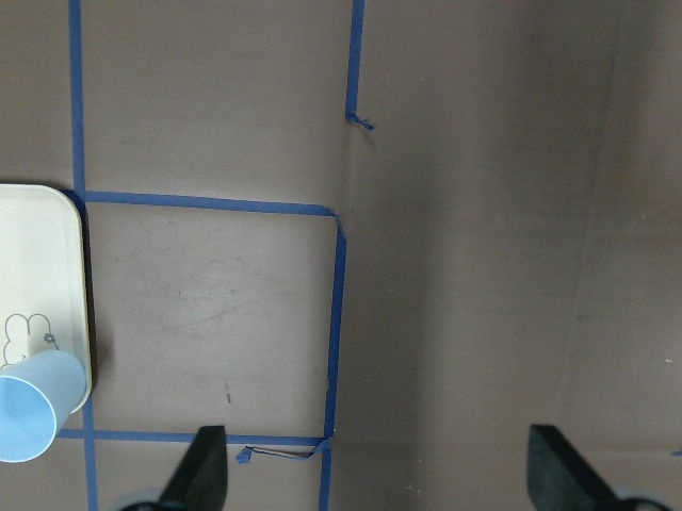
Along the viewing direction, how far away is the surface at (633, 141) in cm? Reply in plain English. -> The surface at (633, 141) is at a depth of 46.3 cm.
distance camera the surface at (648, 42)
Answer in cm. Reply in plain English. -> The surface at (648, 42) has a depth from the camera of 44.6 cm.
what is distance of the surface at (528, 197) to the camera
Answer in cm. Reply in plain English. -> The surface at (528, 197) is at a depth of 46.8 cm.
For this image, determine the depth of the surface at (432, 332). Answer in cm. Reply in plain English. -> Seen from the camera, the surface at (432, 332) lies at a depth of 49.1 cm.
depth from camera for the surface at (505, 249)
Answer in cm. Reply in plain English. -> Along the camera's viewing axis, the surface at (505, 249) is 47.7 cm out.
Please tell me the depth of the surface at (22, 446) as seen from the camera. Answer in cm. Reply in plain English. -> The distance from the camera to the surface at (22, 446) is 41.8 cm.
